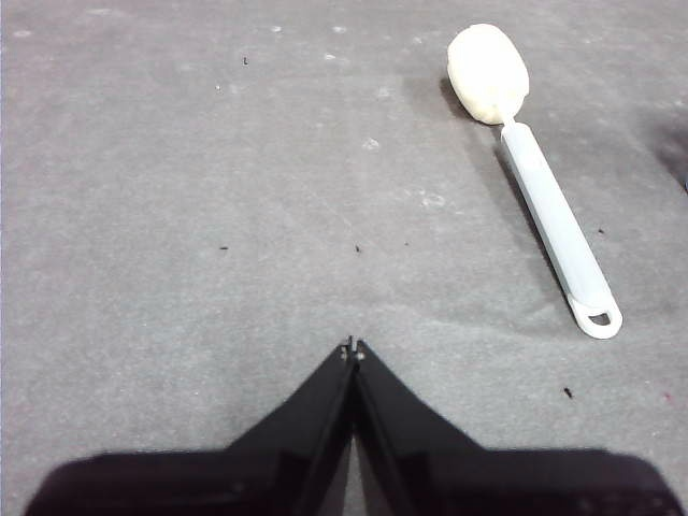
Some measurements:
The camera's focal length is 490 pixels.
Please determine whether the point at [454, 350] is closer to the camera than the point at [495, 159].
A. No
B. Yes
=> B. Yes
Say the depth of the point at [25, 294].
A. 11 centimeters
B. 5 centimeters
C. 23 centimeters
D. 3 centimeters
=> C. 23 centimeters
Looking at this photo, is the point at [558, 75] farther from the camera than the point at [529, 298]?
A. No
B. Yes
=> B. Yes
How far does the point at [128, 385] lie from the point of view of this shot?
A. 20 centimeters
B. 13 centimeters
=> A. 20 centimeters
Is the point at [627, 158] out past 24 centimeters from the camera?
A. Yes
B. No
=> A. Yes
